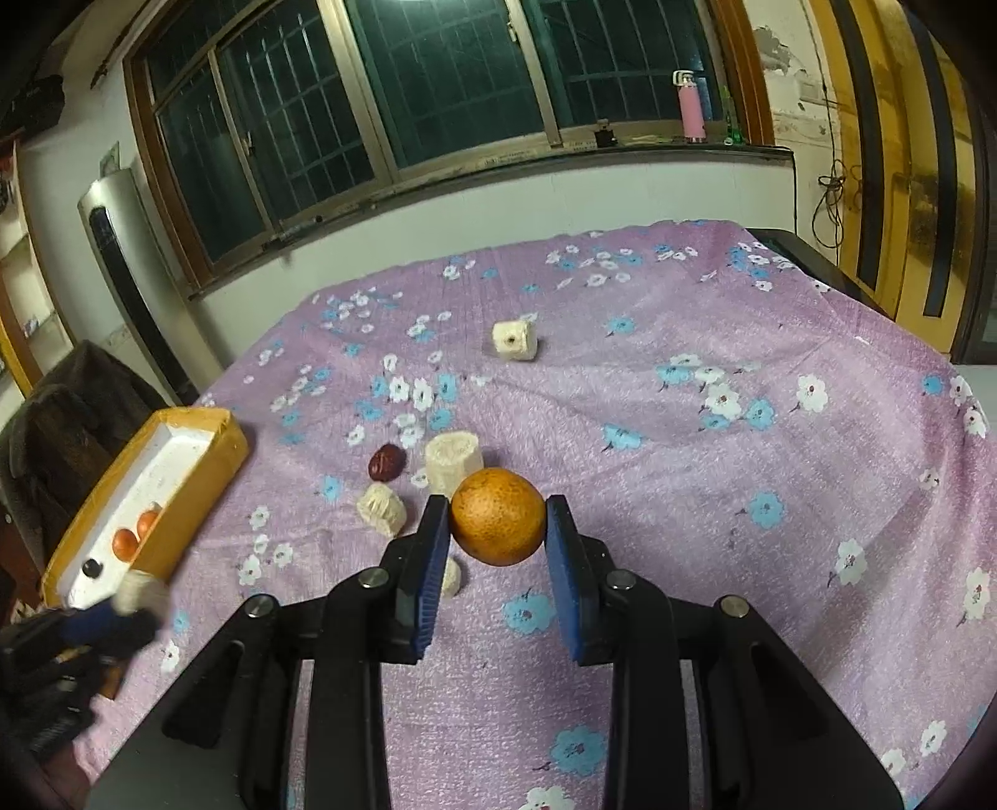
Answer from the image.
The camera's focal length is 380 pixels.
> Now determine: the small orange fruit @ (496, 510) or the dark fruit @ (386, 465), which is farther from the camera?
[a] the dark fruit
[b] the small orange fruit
a
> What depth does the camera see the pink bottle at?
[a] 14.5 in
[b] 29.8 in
b
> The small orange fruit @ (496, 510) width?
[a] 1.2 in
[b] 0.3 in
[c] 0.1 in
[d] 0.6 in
a
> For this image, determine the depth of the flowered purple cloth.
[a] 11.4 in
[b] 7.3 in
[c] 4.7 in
b
